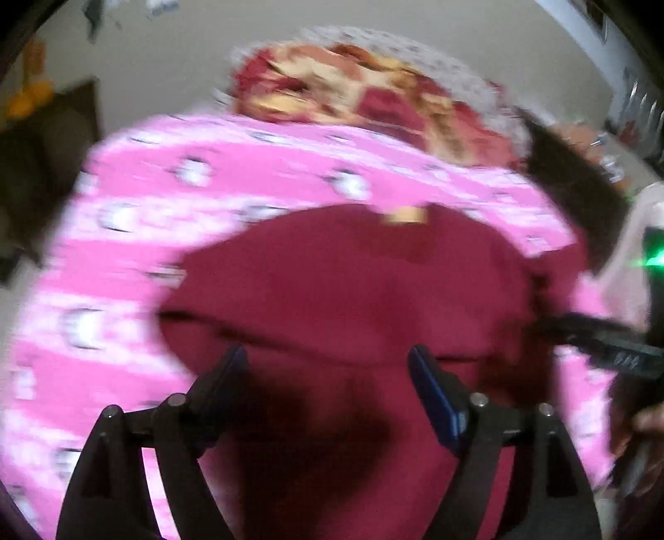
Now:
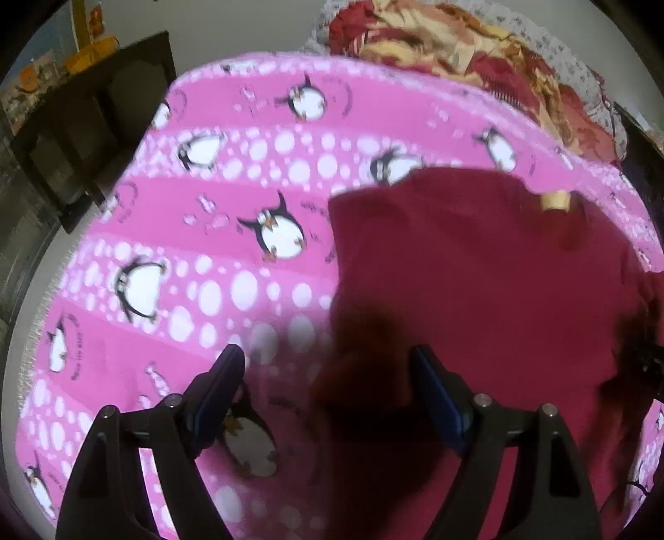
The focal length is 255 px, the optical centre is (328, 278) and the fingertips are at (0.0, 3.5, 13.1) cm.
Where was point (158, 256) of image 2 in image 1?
[93, 304]
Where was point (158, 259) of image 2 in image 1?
[93, 306]
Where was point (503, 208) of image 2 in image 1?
[348, 232]
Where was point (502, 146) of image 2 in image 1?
[354, 179]
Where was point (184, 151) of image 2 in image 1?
[102, 218]
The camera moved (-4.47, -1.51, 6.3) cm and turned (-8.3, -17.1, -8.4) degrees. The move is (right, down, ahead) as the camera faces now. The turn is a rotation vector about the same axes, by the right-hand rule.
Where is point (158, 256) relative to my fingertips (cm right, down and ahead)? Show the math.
Match in image 1: (93, 304)
Lens distortion: too large to triangulate
Depth by eye: about 16.3 cm
Right of the camera: about -12.9 cm
Down from the camera: about -1.6 cm
Offset = (right, down, depth) - fingertips = (-12.9, -1.6, 16.3) - (0.0, 3.5, 13.1) = (-12.9, -5.1, 3.2) cm
Between the fingers? no
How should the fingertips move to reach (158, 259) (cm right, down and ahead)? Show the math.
Match in image 1: (93, 306)
Lens distortion: too large to triangulate
Depth by eye: about 16.2 cm
Right of the camera: about -12.9 cm
Down from the camera: about -1.4 cm
Offset = (right, down, depth) - fingertips = (-12.9, -1.4, 16.2) - (0.0, 3.5, 13.1) = (-12.9, -4.9, 3.1) cm
Between the fingers? no
